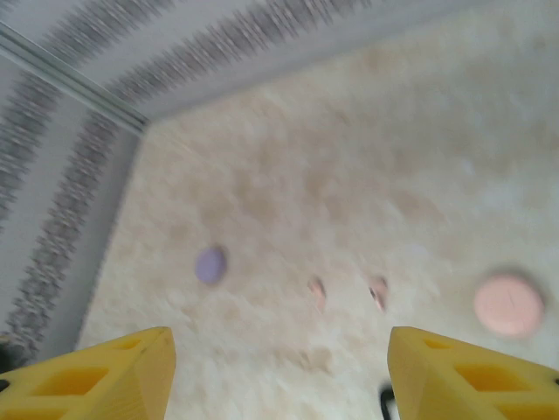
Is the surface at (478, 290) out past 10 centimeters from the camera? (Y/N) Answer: Y
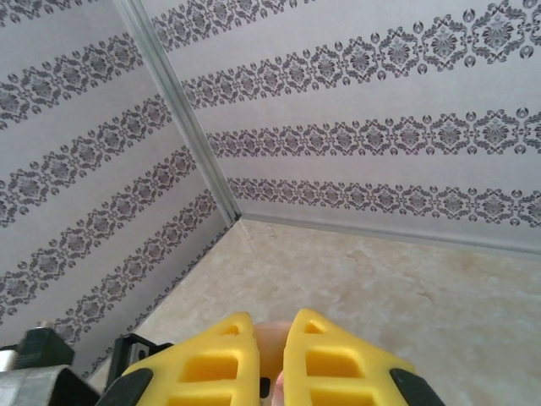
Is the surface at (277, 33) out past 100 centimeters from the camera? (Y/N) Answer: N
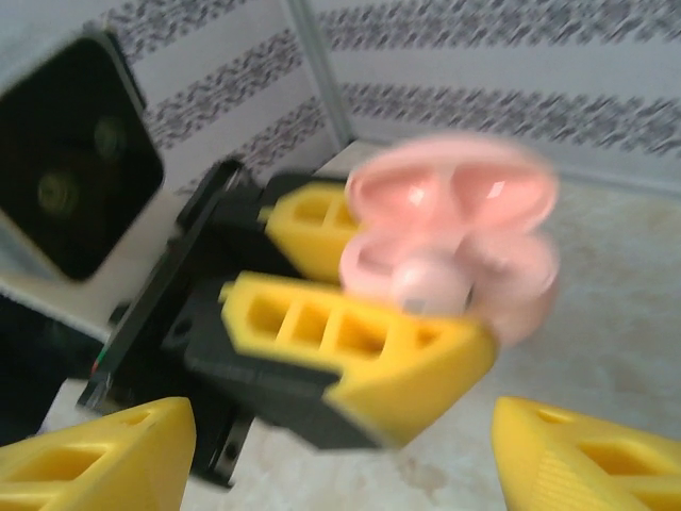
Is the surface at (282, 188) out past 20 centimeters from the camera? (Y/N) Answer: N
